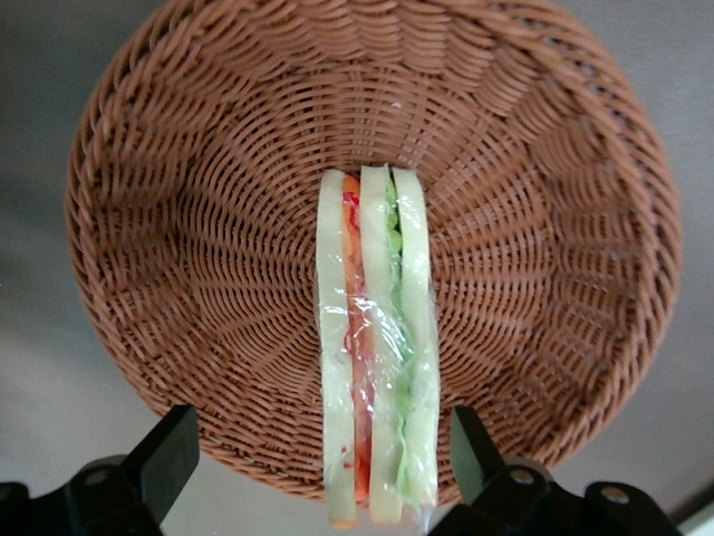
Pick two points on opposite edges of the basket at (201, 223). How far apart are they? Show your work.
Real size ≈ 28.5 cm
Opposite edges: (70, 251), (679, 251)
Apparent size = 679 − 70 = 609 px
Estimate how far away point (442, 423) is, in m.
0.273
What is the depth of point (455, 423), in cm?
13.7
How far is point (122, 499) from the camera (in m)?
0.098
